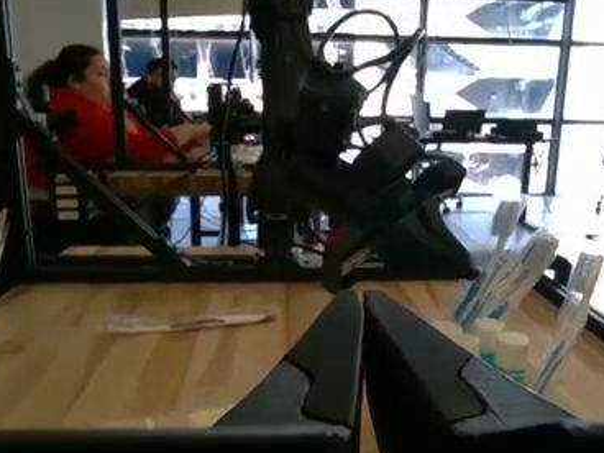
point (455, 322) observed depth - 17 in
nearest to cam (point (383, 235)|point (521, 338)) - point (521, 338)
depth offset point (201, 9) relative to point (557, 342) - 143 in
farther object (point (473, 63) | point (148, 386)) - point (473, 63)
